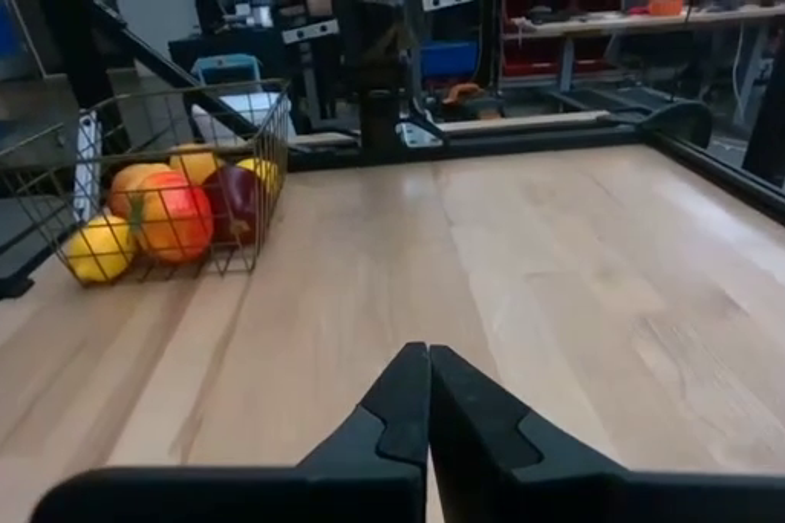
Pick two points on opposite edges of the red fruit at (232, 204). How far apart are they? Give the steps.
True size ≈ 8.2 cm
Endpoints: (232, 165), (232, 245)
Size in the image = 245 - 165 = 80 px
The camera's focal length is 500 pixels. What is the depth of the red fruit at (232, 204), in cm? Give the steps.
Depth = focal length · true size / size in the image = 500 · 8.2 / 80 = 51.2 cm
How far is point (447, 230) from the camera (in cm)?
50.1
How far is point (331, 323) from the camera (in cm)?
37.9
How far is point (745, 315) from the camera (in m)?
0.349
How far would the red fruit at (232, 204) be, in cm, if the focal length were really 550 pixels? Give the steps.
Depth = focal length · true size / size in the image = 550 · 8.2 / 80 = 56.4 cm
